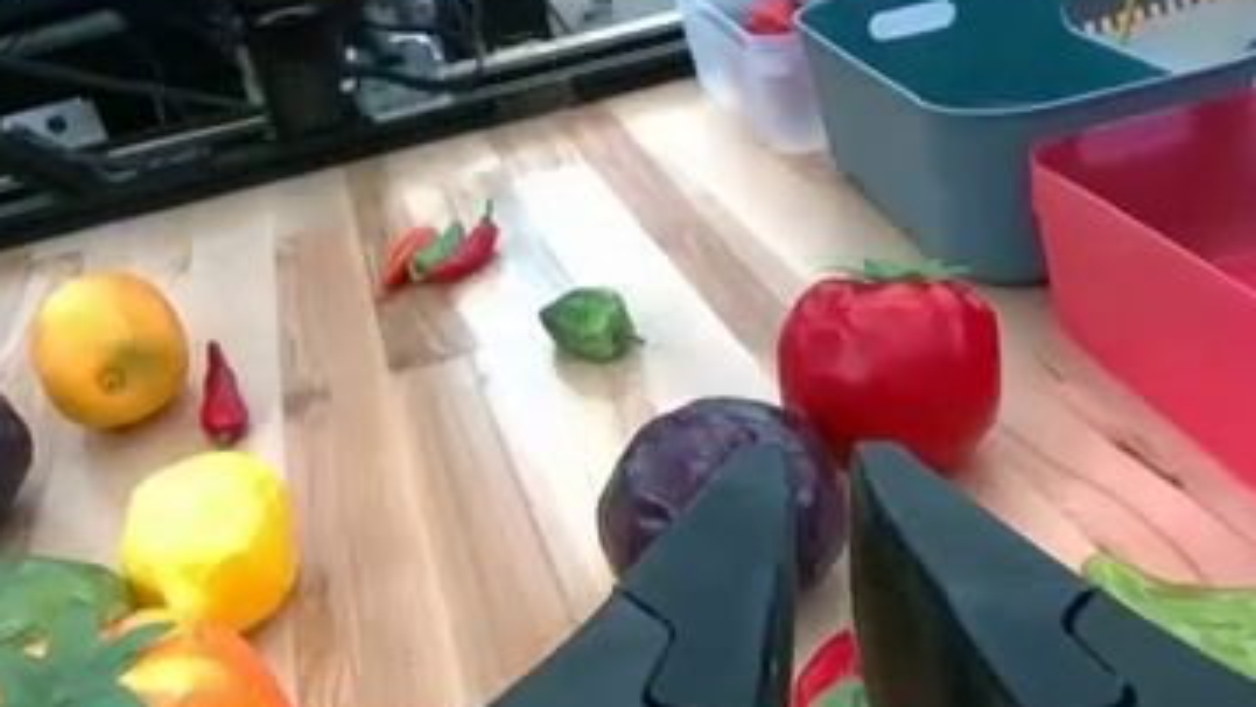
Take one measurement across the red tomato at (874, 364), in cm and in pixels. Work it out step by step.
Physical size ≈ 6.4 cm
Opposite edges: (777, 358), (997, 373)
Size in pixels = √((997 - 777)² + (373 - 358)²) = 221 px
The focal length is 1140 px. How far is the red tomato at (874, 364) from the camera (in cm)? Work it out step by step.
Distance from the camera = focal length × physical size / size in pixels = 1140 × 6.4 / 221 = 33.0 cm
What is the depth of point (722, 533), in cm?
8.4
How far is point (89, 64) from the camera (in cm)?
94.0
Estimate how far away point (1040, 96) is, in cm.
59.3
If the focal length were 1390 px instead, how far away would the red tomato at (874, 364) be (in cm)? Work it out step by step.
Distance from the camera = focal length × physical size / size in pixels = 1390 × 6.4 / 221 = 40.3 cm
